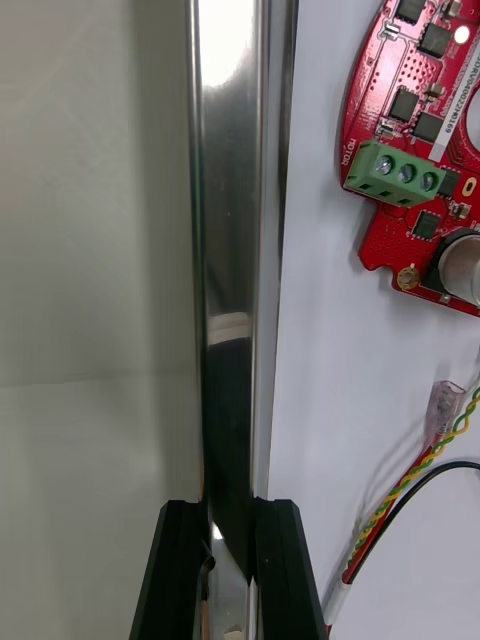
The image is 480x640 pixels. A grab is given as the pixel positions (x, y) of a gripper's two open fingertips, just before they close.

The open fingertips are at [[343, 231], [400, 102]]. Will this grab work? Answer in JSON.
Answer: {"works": true}

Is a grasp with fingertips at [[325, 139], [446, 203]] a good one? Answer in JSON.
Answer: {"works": true}

